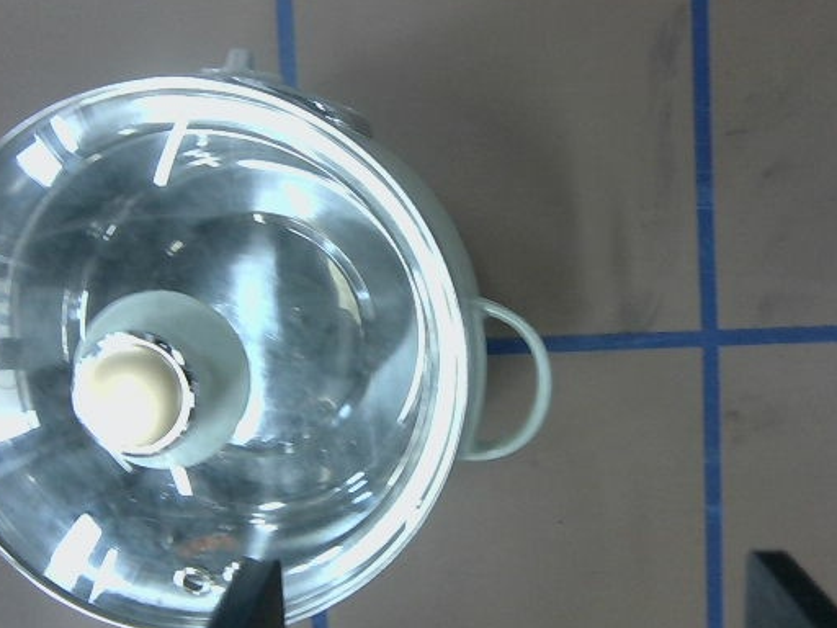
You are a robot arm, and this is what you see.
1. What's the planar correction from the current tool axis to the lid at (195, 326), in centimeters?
Move the gripper 11.1 centimeters left and 3.4 centimeters up.
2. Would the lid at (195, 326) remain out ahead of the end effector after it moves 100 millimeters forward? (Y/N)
Y.
